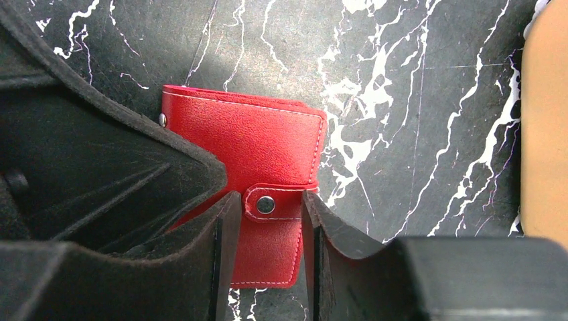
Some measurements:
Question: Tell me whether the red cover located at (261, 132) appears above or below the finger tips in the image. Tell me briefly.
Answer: In the image, the red cover located at (261, 132) is above the finger tips.

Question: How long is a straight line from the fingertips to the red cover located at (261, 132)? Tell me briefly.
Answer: Close to 3.4 cm.

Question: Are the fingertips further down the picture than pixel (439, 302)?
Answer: No.

